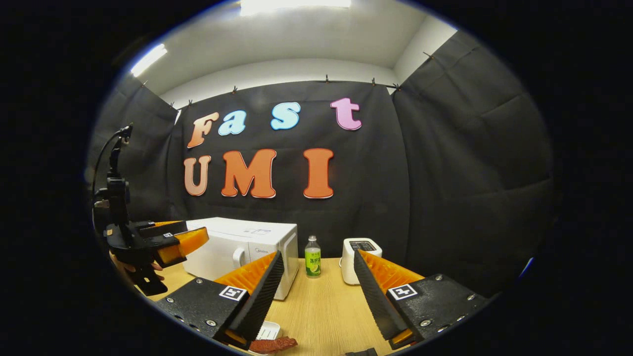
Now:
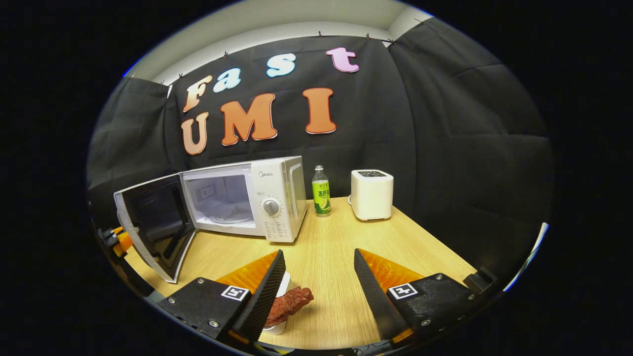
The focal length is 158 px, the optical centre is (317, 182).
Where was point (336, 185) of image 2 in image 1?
[329, 247]
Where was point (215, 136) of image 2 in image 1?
[215, 183]
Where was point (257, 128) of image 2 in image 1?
[257, 186]
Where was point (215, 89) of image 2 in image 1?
[220, 131]
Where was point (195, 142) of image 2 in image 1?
[195, 183]
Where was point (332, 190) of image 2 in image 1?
[324, 253]
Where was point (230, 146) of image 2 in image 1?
[229, 197]
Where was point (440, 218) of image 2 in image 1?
[429, 274]
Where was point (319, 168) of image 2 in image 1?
[313, 239]
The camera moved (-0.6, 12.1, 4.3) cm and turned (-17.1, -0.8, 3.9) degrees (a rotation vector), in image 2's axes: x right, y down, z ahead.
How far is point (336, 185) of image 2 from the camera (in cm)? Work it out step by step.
In image 1: (329, 247)
Lens distortion: too large to triangulate
Estimated depth ≈ 83.0 cm
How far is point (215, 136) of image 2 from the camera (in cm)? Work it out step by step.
In image 1: (215, 183)
Lens distortion: too large to triangulate
Estimated depth ≈ 77.1 cm
